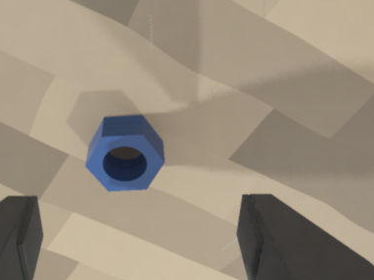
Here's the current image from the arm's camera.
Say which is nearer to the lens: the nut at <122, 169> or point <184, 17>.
point <184, 17>
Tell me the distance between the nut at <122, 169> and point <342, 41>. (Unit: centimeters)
9.3 centimeters
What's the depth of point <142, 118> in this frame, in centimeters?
16.5 centimeters
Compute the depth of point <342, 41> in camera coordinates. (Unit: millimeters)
157 millimeters
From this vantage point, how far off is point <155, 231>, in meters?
0.203 meters
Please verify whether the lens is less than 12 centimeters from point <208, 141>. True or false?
false
